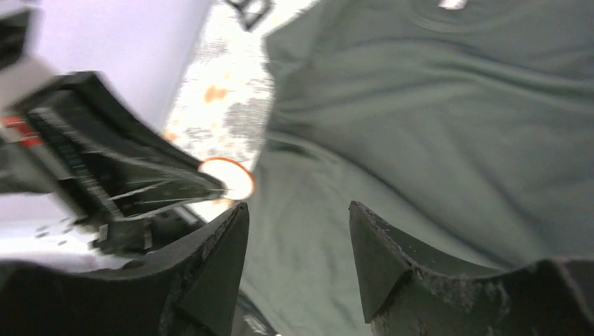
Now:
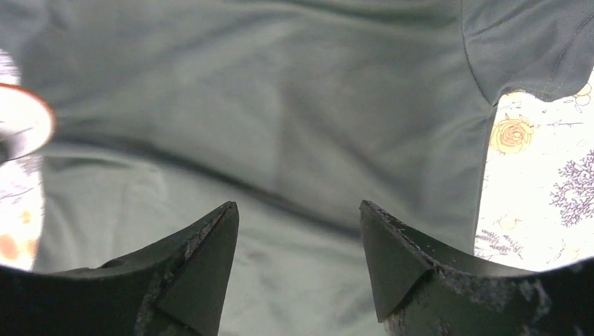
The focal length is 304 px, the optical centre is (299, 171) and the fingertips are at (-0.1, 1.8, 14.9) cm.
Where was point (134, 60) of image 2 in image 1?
[347, 93]
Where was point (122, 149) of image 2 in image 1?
[319, 146]
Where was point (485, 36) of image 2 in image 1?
out of view
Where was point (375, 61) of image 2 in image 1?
[534, 121]
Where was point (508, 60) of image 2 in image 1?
out of view
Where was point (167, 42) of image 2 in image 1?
[373, 86]
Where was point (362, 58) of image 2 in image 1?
[523, 118]
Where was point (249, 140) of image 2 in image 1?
[411, 159]
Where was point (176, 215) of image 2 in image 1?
[337, 199]
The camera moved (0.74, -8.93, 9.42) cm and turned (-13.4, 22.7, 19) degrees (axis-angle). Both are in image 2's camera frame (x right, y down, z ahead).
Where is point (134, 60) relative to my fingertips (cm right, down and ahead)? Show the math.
Match in image 1: (347, 93)
Lens distortion: small
Without the rotation = (347, 93) rotated by (13.4, -22.7, -19) degrees = (180, 15)
Disparity in x = 180 - 134 = 46 px
Pixels from centre = 180 - 299 = -119 px
Depth = (focal length * move right - pixels from centre * move ahead) / disparity = (304 * 0.74 - (-119) * 9.42) / 46 = (224.96 - (-1120.98)) / 46 = 1345.94 / 46 = 29.3 cm
Right of the camera ≈ -16.2 cm
Down from the camera ≈ -10.9 cm
Offset = (right, down, depth) - fingertips = (-16.2, -10.9, 29.3) - (-0.1, 1.8, 14.9) = (-16.1, -12.7, 14.4) cm
Between the fingers? no
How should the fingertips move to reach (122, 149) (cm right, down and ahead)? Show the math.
Match in image 1: (319, 146)
Lens distortion: small
Without the rotation = (319, 146) rotated by (13.4, -22.7, -19) degrees = (171, 84)
Disparity in y = 84 - 149 = -65 px
Pixels from centre = 84 - 171 = -87 px
Depth = (focal length * move down - pixels from centre * move ahead) / disparity = (304 * (-8.93) - (-87) * 9.42) / (-65) = (-2714.72 - (-819.54)) / (-65) = -1895.18 / (-65) = 29.2 cm
Right of the camera ≈ -17.2 cm
Down from the camera ≈ -2.1 cm
Offset = (right, down, depth) - fingertips = (-17.2, -2.1, 29.2) - (-0.1, 1.8, 14.9) = (-17.1, -3.9, 14.3) cm
Between the fingers? no
